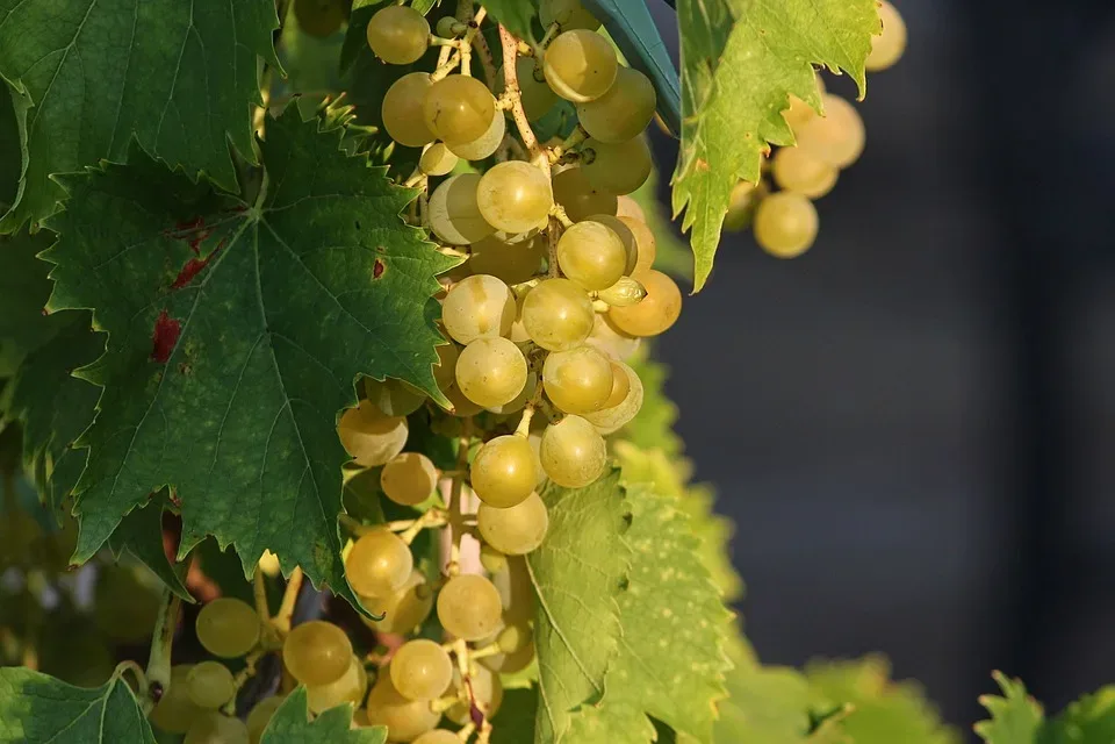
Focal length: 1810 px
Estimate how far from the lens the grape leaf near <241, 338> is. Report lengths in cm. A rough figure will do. 35 centimetres
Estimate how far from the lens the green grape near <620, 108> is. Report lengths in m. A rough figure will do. 0.35 metres
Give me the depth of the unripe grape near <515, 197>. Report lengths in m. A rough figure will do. 0.34 metres
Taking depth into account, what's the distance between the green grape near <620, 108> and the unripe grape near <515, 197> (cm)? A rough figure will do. 3 centimetres
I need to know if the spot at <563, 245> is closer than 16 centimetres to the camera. no
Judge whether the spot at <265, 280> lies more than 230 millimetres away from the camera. yes
